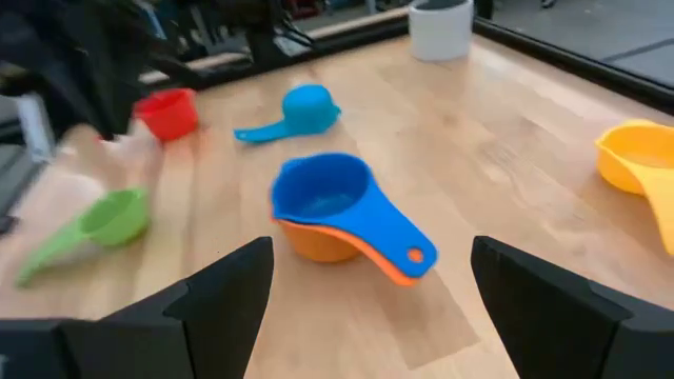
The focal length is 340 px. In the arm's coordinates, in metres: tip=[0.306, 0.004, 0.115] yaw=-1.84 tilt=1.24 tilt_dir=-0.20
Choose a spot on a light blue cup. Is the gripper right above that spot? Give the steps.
Light blue cup: at (312, 112)
Spot straight below the gripper: below the picture
Gap right in the picture ≈ -0.062 m
Gap up in the picture ≈ 0.308 m
Picture right, in the arm's axes = (cos(yaw), sin(yaw)) = (cos(-1.84), sin(-1.84)) = (-0.266, -0.964)
Picture up, in the arm's axes = (-sin(yaw), cos(yaw)) = (0.964, -0.266)
Move = gap right · picture right + gap up · picture up = -0.062 · (-0.266, -0.964) + 0.308 · (0.964, -0.266) = (0.313, -0.022) m
Target = tip + move = (0.306, 0.004) + (0.313, -0.022) = (0.619, -0.018) m
Distance to move = √(0.313² + (-0.022)²) = 0.314 m
Lined up (within 0.02 m)? 0.314 ≥ 0.02, so no
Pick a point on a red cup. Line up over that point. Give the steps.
Red cup: at (166, 111)
Spot straight below the gripper: below the picture
Gap right in the picture ≈ -0.258 m
Gap up in the picture ≈ 0.342 m
Picture right, in the arm's axes = (cos(yaw), sin(yaw)) = (cos(-1.84), sin(-1.84)) = (-0.266, -0.964)
Picture up, in the arm's axes = (-sin(yaw), cos(yaw)) = (0.964, -0.266)
Move = gap right · picture right + gap up · picture up = -0.258 · (-0.266, -0.964) + 0.342 · (0.964, -0.266) = (0.398, 0.158) m
Target = tip + move = (0.306, 0.004) + (0.398, 0.158) = (0.704, 0.162) m
Distance to move = √(0.398² + 0.158²) = 0.428 m
Lined up to begin with (within 0.02 m)? 0.428 ≥ 0.02, so no
